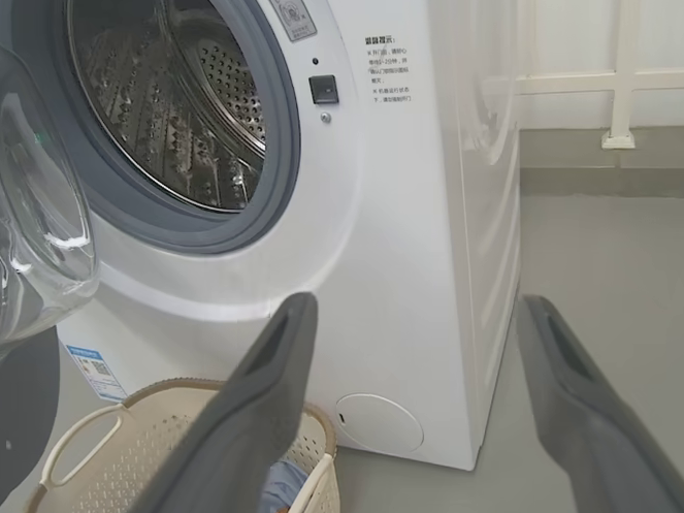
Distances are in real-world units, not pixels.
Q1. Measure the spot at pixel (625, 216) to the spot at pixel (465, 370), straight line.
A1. 72.0 cm

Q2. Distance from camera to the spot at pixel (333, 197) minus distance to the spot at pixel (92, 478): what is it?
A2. -13.4 cm

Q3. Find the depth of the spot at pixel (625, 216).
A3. 100.4 cm

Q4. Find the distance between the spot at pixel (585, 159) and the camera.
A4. 112.2 cm

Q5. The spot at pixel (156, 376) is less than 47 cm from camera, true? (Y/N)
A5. N

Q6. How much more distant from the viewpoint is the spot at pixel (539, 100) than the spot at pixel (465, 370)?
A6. 73.2 cm

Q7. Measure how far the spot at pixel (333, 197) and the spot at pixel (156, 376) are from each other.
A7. 41.7 cm

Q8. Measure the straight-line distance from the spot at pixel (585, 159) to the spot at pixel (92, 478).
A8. 109.9 cm

